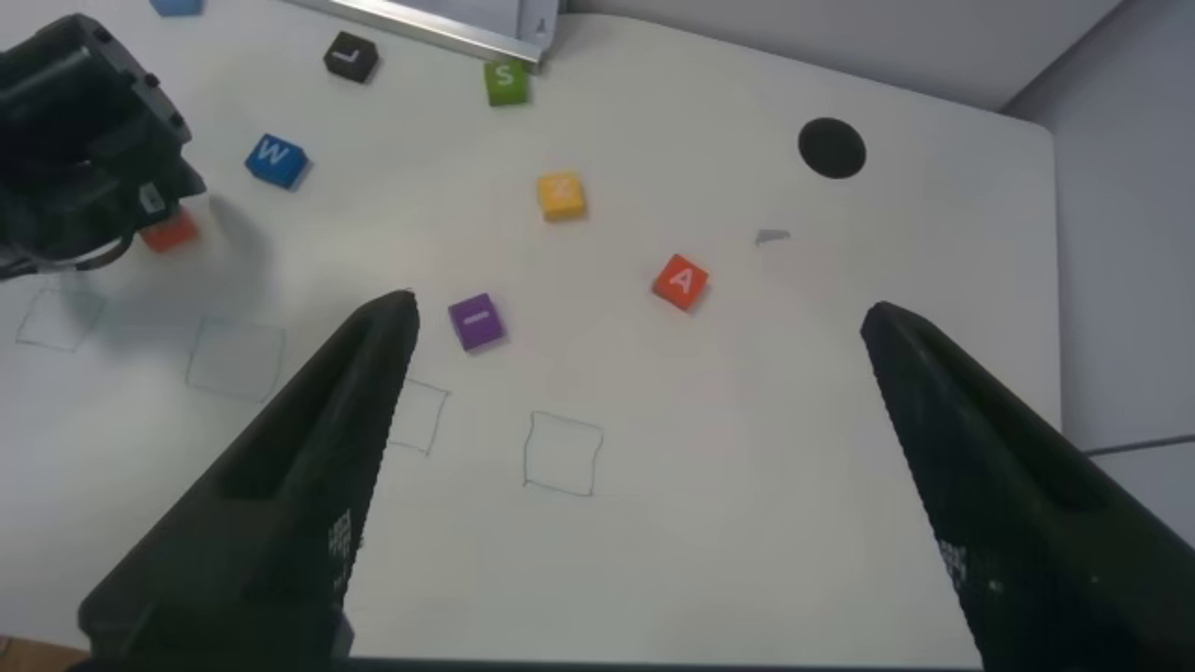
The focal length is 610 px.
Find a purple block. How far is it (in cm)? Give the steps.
Position in the image: (475, 314)
Edge pixels: (467, 299), (485, 344)
Size in the image = √((485 − 467)² + (344 − 299)²) = 48 px
True size ≈ 3.4 cm
Distance from the camera = focal length × true size / size in the image = 610 × 3.4 / 48 = 43.2 cm
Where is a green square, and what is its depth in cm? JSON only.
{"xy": [505, 73], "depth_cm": 47.1}
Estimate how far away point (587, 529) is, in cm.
39.7
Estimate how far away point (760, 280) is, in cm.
46.3
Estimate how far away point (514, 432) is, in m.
0.410
